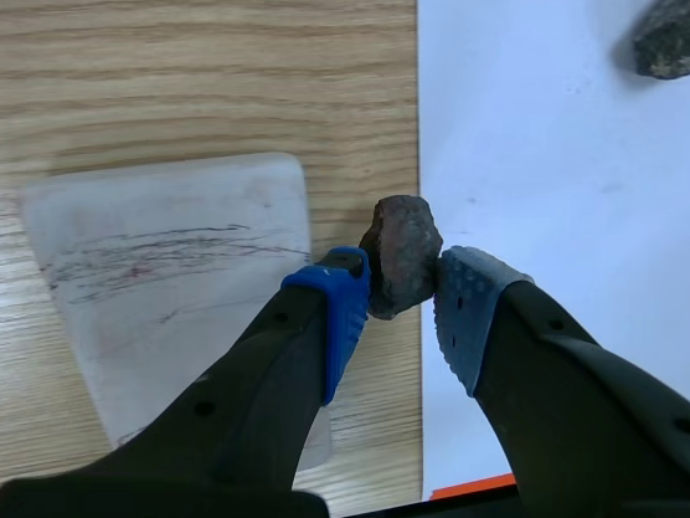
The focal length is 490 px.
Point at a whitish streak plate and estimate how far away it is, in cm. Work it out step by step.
Location: (171, 292)
Endpoints: (63, 318), (308, 219)
Apparent size = sqrt((308 - 63)^2 + (318 - 219)^2) = 264 px
Actual size ≈ 6.5 cm
Distance from the camera = focal length * actual size / apparent size = 490 * 6.5 / 264 = 12.1 cm
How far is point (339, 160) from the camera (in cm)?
12.2
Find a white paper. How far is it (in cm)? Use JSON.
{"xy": [567, 179], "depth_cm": 13.4}
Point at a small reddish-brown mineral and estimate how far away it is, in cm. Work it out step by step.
Location: (402, 252)
Endpoints: (370, 260), (440, 250)
Apparent size = sqrt((440 - 370)^2 + (260 - 250)^2) = 71 px
Actual size ≈ 2.1 cm
Distance from the camera = focal length * actual size / apparent size = 490 * 2.1 / 71 = 14.5 cm
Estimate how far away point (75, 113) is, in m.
0.107
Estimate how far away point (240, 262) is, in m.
0.123
